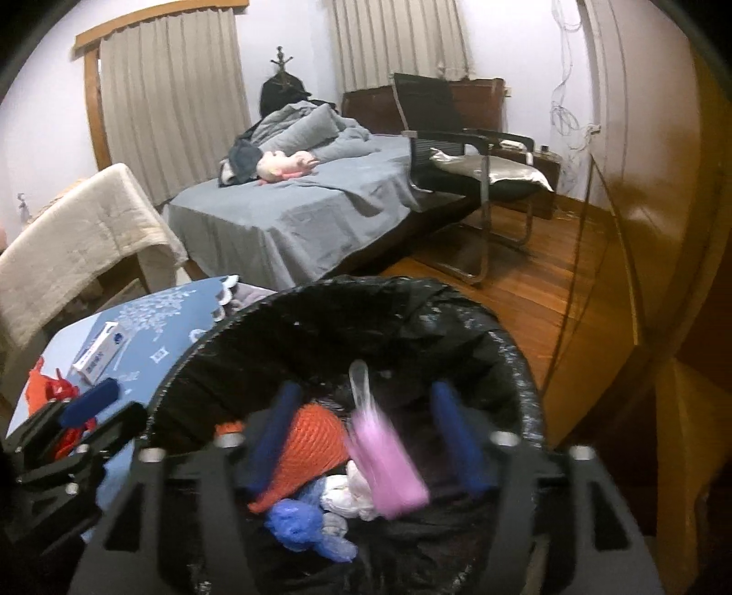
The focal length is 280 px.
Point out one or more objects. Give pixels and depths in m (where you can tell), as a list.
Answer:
- black liner (348, 284): 0.302 m
- blurred pink packet (389, 462)
- black chair (458, 151): 1.228 m
- blue bag (293, 522): 0.207 m

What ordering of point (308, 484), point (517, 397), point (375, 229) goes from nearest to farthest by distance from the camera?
point (517, 397) → point (308, 484) → point (375, 229)

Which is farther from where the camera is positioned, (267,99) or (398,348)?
(267,99)

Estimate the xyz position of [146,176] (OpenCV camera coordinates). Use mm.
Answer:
(-1968, -1217, 1719)

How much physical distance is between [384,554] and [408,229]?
1287 millimetres

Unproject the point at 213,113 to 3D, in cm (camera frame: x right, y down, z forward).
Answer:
(-149.4, -194.1, 193.2)

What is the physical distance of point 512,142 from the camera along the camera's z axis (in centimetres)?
112.0

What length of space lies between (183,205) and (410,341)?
1.770 metres

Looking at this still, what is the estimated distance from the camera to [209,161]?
2154 millimetres

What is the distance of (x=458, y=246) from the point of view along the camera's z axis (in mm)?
1408

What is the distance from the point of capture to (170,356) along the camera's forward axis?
27.9cm

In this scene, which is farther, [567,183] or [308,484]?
[567,183]

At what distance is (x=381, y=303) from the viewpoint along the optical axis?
29.3 cm

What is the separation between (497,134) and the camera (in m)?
1.112

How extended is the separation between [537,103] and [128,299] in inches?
132.18

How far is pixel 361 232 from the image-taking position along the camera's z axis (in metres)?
1.069

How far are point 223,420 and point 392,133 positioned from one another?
2.888 m

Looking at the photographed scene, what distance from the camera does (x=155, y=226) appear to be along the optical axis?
22.12 inches
